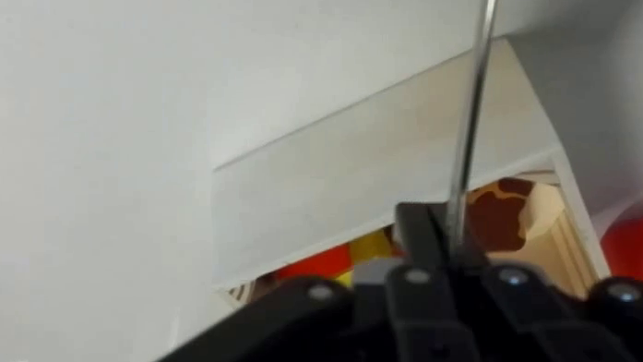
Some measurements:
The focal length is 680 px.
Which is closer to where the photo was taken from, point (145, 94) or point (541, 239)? point (145, 94)
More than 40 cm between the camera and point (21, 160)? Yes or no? no
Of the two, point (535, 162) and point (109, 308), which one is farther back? point (109, 308)
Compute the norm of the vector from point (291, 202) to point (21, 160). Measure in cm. about 11.9 cm
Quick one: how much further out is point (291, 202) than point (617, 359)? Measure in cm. about 16.0 cm
